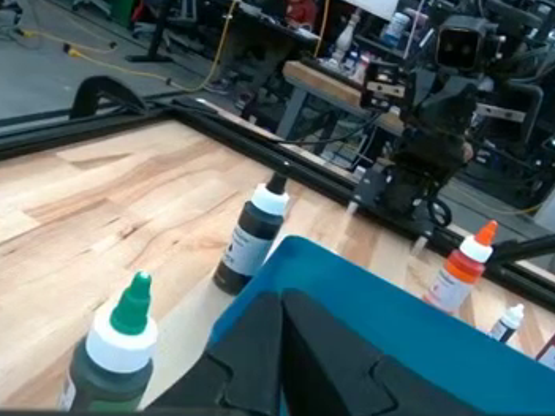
- depth of the green-topped bottle at (120,351)
(in cm)
= 20.3
- how much do we translate the arm in the plane at right angles to the fingers to target the green-topped bottle at (120,351)
(in cm) Positive means right and up.
= [-5.6, -6.0]
